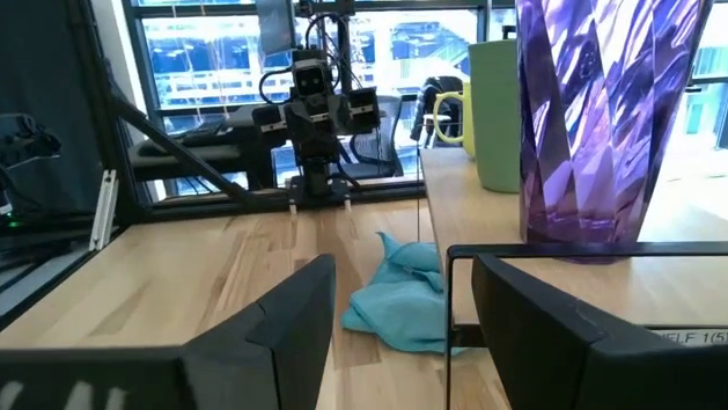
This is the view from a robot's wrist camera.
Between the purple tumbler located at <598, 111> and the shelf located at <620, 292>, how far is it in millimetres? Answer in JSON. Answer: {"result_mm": 86}
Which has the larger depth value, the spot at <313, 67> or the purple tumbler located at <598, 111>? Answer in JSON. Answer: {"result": "spot at <313, 67>"}
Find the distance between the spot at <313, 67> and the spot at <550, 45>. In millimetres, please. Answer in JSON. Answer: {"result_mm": 471}
